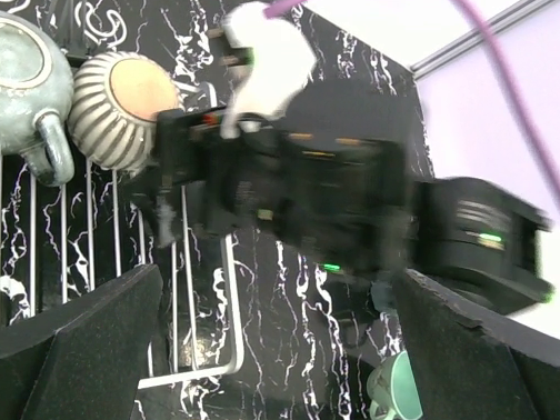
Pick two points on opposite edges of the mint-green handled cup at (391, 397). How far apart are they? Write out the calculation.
True size ≈ 7.4 cm
Opposite edges: (383, 362), (397, 419)
Size in pixels = √((397 - 383)² + (419 - 362)²) = 59 px
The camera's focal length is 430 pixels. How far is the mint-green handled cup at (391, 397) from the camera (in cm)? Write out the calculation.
Distance from the camera = focal length × true size / size in pixels = 430 × 7.4 / 59 = 53.9 cm
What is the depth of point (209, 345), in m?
0.480
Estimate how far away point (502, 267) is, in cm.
22.7
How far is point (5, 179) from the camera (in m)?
0.389
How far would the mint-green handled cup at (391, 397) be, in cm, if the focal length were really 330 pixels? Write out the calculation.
Distance from the camera = focal length × true size / size in pixels = 330 × 7.4 / 59 = 41.4 cm
